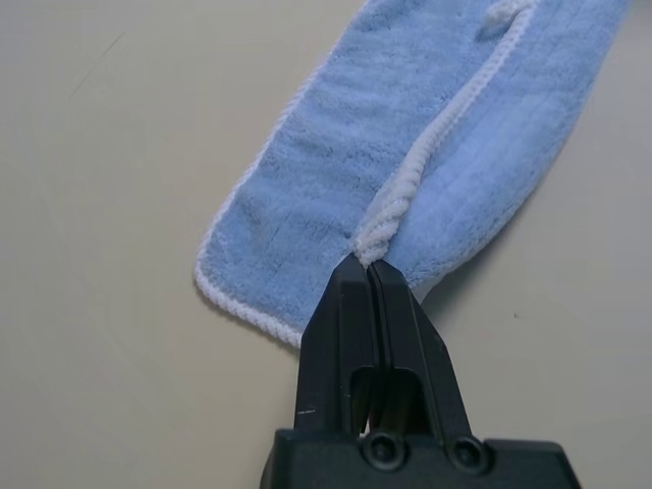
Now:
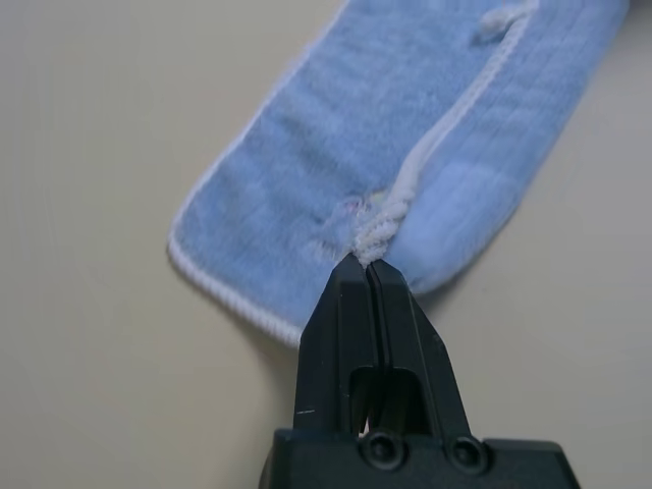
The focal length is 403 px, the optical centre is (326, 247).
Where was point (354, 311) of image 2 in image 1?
on the gripper
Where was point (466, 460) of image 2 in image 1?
on the gripper
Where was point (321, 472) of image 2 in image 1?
on the gripper
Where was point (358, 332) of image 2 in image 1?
on the gripper
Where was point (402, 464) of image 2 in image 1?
on the gripper
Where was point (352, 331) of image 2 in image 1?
on the gripper
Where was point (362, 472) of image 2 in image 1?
on the gripper
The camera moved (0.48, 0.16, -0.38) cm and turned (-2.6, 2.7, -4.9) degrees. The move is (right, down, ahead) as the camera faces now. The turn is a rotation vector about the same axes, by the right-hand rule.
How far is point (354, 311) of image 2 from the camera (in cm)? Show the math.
In image 1: it moves with the camera, so can't triangulate
Estimated depth ≈ 9.3 cm
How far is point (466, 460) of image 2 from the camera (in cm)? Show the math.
In image 1: it moves with the camera, so can't triangulate
Estimated depth ≈ 6.2 cm
